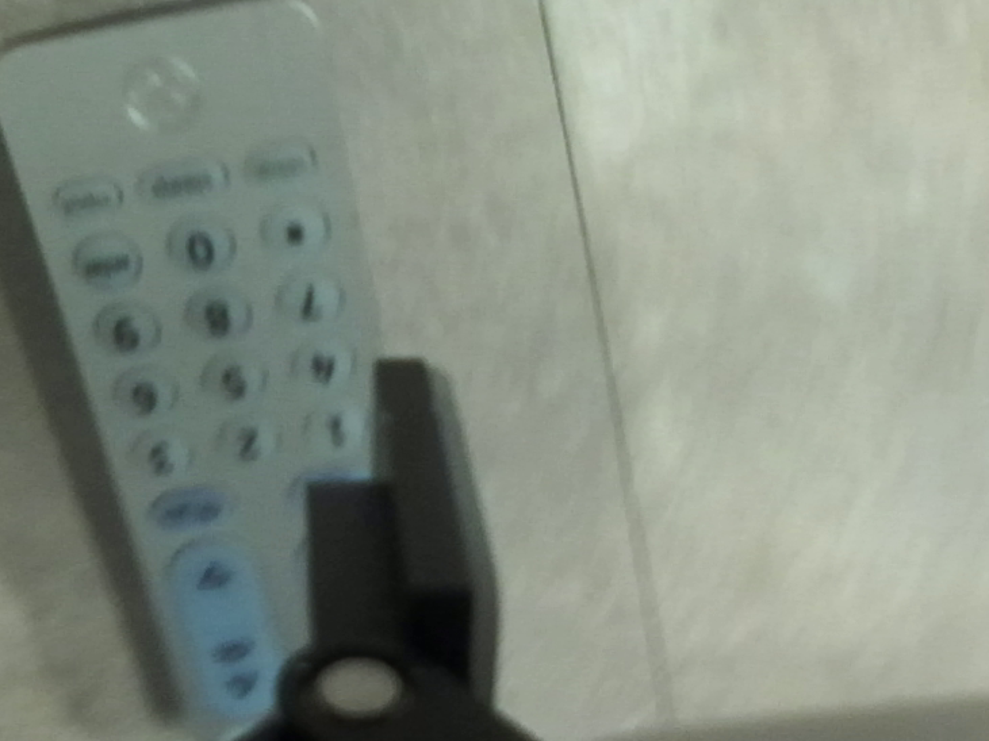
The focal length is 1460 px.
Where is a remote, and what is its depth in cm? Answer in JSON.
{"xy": [165, 107], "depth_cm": 20.8}
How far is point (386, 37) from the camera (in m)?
0.23
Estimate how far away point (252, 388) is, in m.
0.23
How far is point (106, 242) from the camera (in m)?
0.22
